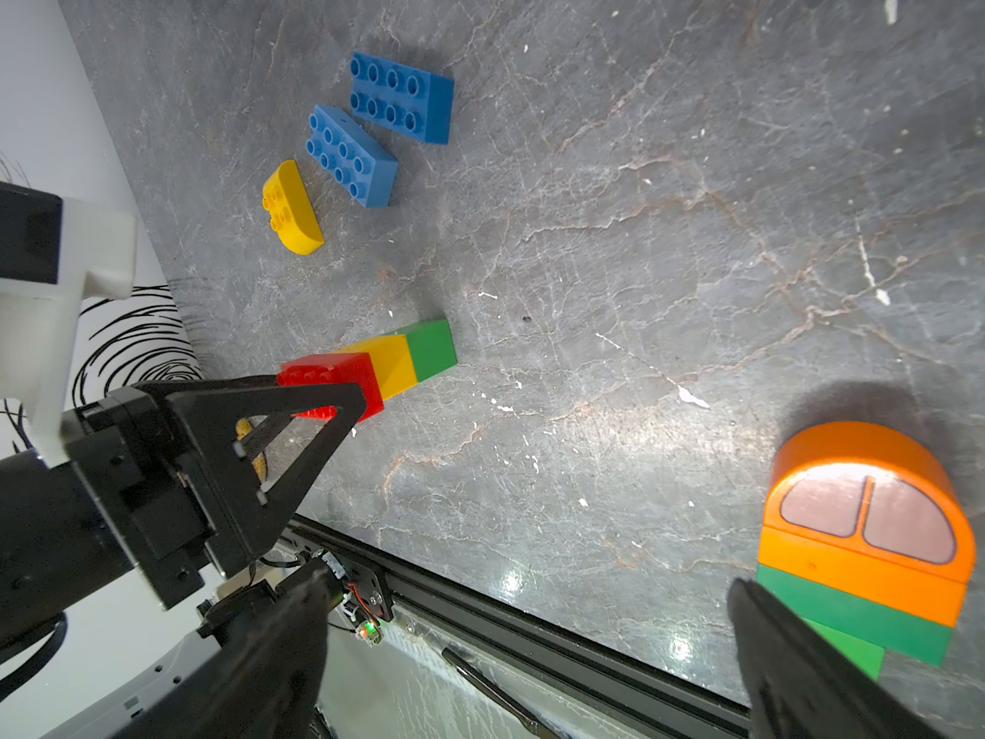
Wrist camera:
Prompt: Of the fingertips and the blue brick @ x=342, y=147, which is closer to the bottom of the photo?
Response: the fingertips

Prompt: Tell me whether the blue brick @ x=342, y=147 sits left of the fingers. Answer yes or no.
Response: yes

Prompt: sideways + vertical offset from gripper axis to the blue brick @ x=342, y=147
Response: left: 0.124 m and up: 0.088 m

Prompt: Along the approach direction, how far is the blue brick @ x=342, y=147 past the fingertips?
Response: approx. 0.235 m

